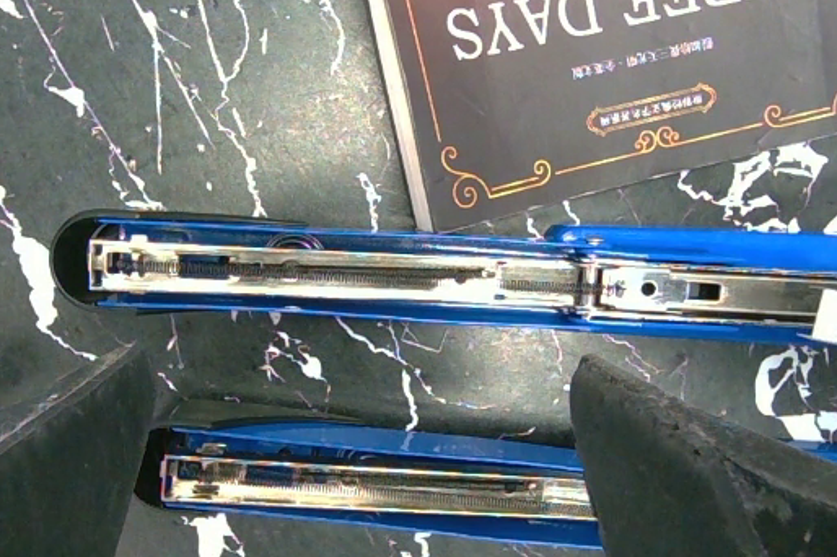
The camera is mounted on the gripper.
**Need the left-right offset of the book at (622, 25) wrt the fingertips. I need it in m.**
0.073 meters to the right

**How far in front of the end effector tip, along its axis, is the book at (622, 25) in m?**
0.098 meters

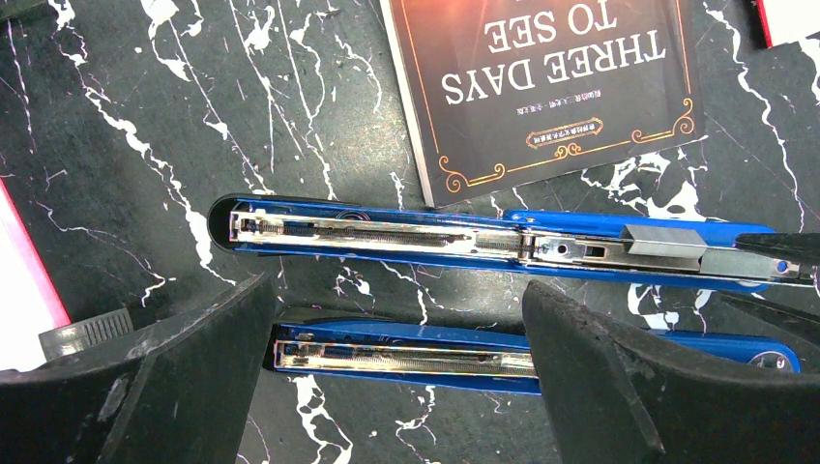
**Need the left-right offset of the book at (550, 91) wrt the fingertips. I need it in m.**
0.072 meters to the right

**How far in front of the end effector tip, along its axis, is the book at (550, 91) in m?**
0.096 meters

